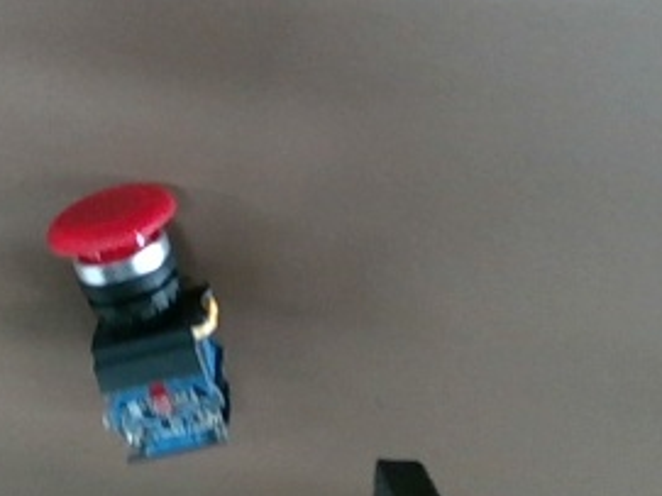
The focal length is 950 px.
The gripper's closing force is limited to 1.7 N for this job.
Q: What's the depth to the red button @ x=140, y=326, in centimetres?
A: About 27.9cm.
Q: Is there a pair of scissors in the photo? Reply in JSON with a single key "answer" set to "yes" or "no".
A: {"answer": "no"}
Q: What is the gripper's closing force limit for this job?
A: The closing force limit is 1.7 N.
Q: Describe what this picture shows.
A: A mushroom-head push button switch with a blue contact block lies on a plain greyish-brown surface, with a dark tip poking in at the bottom edge.
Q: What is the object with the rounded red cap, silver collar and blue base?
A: It is a mushroom-head push button switch, like those used for emergency stops.
